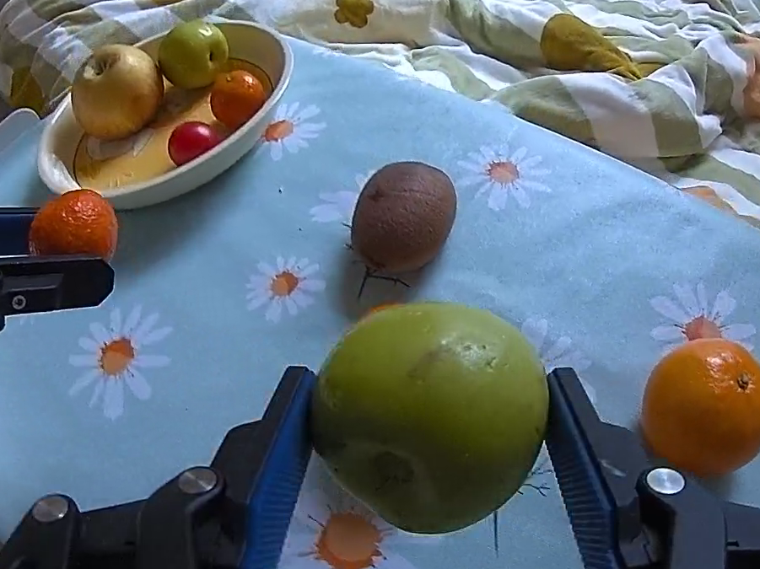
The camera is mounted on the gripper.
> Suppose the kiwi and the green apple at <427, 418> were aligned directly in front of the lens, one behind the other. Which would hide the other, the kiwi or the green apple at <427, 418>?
the green apple
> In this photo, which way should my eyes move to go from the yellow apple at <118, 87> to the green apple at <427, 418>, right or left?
right
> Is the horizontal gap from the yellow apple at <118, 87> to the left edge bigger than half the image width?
no
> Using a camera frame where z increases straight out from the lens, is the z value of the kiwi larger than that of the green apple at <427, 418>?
yes
